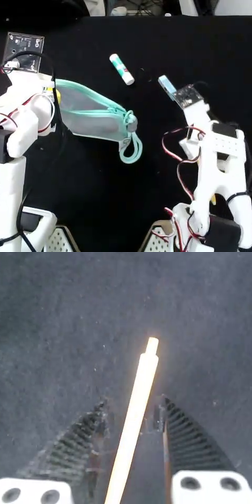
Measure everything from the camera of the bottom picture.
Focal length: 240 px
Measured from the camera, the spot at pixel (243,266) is 14.0 centimeters away.
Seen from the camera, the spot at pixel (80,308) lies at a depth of 13.6 centimeters.
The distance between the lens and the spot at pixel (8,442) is 15.4 centimeters.
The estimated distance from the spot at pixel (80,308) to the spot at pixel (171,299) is 5.4 centimeters.
